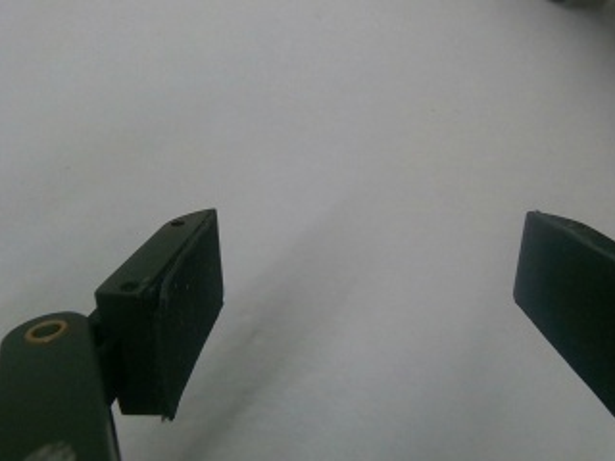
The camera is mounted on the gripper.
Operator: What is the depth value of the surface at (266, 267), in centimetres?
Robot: 15.6 centimetres.
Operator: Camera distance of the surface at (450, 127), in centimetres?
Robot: 21.1 centimetres.
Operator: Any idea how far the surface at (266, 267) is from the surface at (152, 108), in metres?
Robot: 0.086 metres.
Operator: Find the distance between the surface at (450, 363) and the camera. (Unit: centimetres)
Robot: 15.3 centimetres.
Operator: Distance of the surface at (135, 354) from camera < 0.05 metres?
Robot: Nope.
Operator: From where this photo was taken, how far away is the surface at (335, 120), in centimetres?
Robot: 19.7 centimetres.
